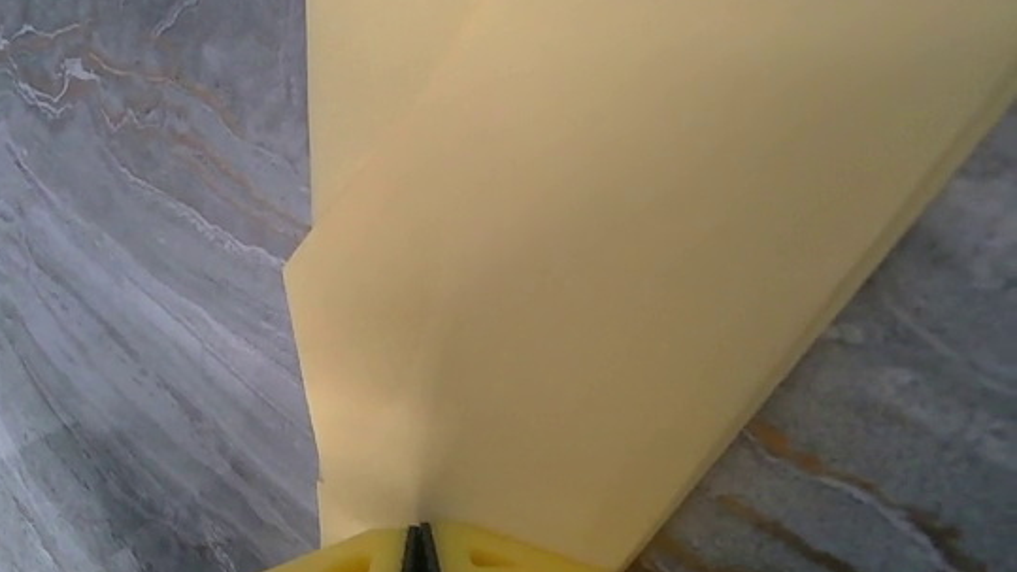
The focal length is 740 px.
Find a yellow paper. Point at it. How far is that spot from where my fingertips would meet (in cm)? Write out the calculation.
Where the fingertips would meet: pixel (424, 557), depth ~ 9.3 cm
Yellow paper: pixel (734, 46), depth ~ 5.8 cm
Ahead = object depth - fingertip depth = 5.8 - 9.3 = -3.5 cm
Right of the fingertips ~ 2.4 cm
Down from the fingertips ~ -5.4 cm
Total distance = sqrt(ahead**2 + right**2 + down**2) = sqrt((-3.5)**2 + 2.4**2 + (-5.4)**2) = 6.9 cm
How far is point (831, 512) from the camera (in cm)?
6.2
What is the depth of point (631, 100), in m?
0.064
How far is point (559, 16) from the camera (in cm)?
6.7
